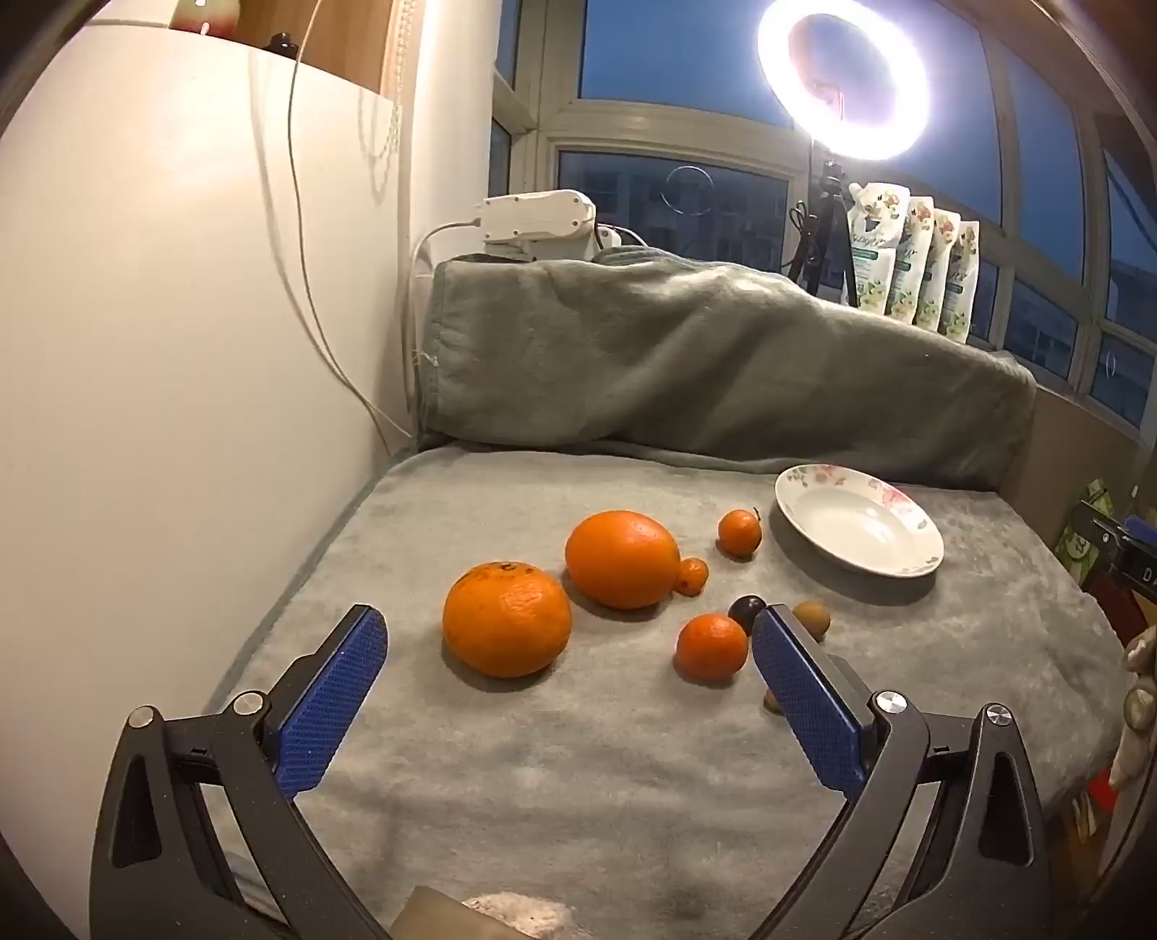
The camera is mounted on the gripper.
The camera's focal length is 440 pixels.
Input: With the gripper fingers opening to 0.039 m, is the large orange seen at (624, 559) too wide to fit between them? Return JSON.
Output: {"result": true}
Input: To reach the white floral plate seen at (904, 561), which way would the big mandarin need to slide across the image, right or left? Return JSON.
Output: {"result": "right"}
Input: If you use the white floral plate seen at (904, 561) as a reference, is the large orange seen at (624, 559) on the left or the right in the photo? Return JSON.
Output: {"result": "left"}
